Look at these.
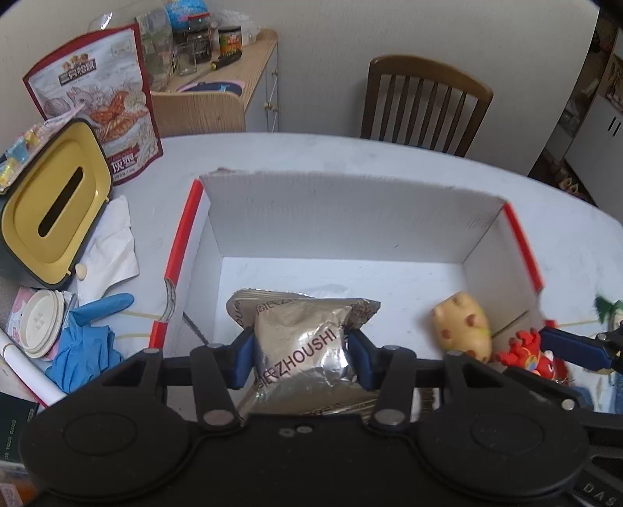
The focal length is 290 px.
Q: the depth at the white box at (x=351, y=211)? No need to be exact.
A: 10 inches
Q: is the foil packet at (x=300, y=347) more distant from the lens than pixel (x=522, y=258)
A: no
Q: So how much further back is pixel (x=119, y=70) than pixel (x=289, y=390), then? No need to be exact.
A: 5 inches
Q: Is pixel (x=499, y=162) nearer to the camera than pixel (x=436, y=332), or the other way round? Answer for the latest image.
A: pixel (x=436, y=332)
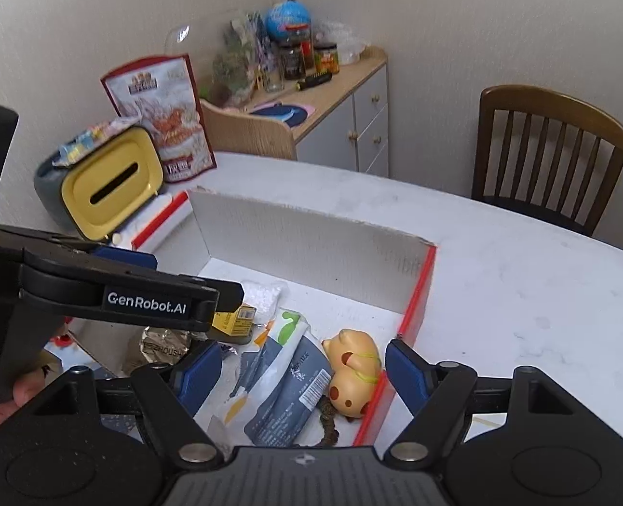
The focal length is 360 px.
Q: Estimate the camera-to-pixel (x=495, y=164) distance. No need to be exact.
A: 38 inches
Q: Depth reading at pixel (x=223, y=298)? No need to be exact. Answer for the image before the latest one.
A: 11 inches
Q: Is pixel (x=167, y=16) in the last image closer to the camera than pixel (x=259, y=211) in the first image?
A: no
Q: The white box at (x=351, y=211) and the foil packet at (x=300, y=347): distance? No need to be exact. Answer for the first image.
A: 6 inches
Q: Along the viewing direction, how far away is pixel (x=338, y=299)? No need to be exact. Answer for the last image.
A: 15 inches
